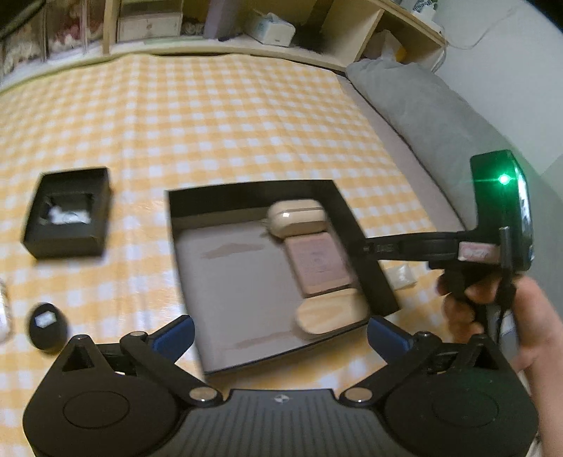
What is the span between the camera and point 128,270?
0.245m

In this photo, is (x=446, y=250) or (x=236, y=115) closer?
(x=446, y=250)

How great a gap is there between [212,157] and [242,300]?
21.3 cm

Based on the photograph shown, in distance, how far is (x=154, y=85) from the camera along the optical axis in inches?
14.77

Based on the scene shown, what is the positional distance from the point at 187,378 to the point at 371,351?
0.835 feet

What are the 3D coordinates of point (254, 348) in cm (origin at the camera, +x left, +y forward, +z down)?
(2.6, 24.8, 9.0)

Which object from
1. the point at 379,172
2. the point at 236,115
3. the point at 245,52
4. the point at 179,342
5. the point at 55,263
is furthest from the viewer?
the point at 245,52

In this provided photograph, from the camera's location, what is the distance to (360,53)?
0.590m

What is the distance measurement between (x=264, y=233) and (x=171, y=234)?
110mm

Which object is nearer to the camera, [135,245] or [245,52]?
[135,245]

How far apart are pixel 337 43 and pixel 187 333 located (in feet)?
3.001

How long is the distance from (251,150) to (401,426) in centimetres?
39.2

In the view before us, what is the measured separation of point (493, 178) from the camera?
0.386 ft

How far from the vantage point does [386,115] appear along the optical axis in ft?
1.848

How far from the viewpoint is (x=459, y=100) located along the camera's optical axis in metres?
0.540

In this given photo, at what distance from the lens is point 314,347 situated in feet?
0.845

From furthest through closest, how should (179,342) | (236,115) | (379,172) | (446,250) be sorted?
(379,172) > (236,115) > (446,250) > (179,342)

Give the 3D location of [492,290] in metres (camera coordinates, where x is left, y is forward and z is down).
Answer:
(-0.144, 0.135, 0.023)

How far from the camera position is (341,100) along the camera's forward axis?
0.545 meters

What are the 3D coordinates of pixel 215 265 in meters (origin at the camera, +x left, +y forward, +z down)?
(0.071, 0.277, 0.009)

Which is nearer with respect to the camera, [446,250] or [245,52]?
[446,250]

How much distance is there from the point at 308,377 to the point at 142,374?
8.02 inches

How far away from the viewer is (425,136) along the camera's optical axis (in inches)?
19.80
